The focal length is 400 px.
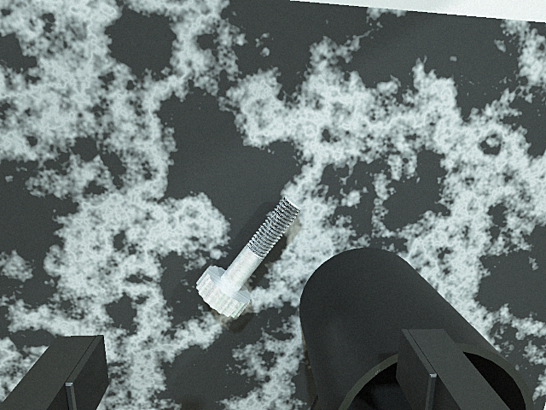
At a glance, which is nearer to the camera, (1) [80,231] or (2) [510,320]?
(1) [80,231]

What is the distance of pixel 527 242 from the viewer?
0.23m

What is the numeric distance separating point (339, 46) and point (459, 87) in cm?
6.6

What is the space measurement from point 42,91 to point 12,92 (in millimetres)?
14

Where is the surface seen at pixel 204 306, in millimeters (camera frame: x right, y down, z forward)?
(-39, 58, 229)

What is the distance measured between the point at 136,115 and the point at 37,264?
0.10 m

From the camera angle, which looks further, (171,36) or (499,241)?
(499,241)

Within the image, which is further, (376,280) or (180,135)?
(180,135)

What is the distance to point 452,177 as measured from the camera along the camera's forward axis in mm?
219

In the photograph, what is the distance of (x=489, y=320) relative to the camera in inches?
9.53

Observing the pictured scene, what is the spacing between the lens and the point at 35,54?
193 millimetres

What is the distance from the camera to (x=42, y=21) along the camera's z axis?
19.0cm

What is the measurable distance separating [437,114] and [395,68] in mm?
33

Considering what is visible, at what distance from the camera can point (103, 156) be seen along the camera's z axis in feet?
0.68

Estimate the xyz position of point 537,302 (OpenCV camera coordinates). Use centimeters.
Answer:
(15.9, 5.9, 24.1)

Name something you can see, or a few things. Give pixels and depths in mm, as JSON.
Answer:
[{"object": "bolt", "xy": [230, 283], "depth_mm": 205}, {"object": "mug", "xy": [368, 324], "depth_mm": 156}]

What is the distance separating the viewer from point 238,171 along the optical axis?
8.34 inches

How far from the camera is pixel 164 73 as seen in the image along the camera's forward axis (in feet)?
0.65
